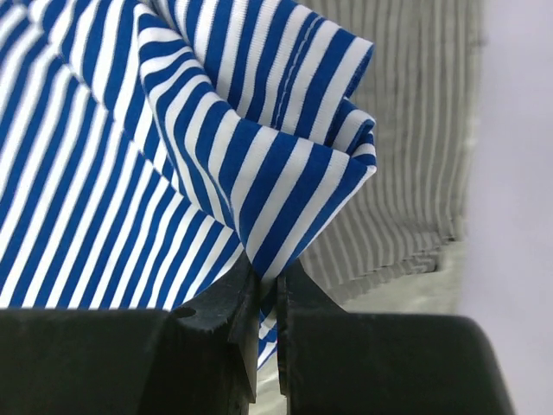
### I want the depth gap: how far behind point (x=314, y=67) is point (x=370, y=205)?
roughly 14.8 centimeters

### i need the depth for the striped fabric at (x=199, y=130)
roughly 11.9 centimeters

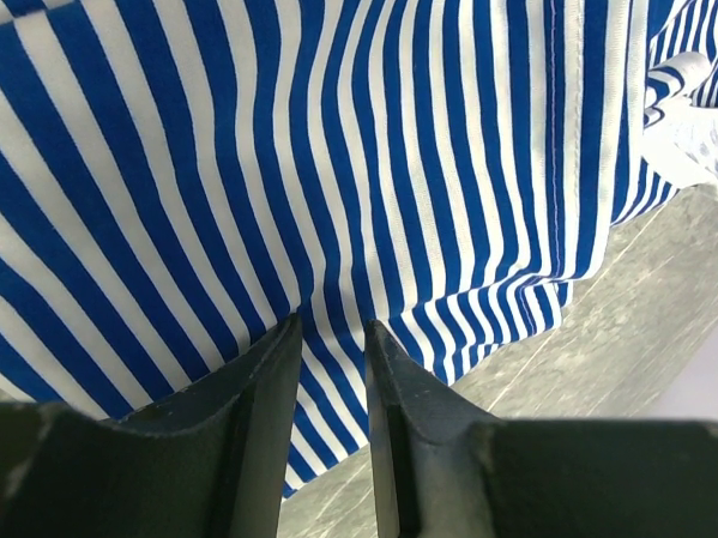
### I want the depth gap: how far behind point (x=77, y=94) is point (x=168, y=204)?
roughly 2.0 centimeters

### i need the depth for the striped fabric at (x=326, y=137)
roughly 12.4 centimeters

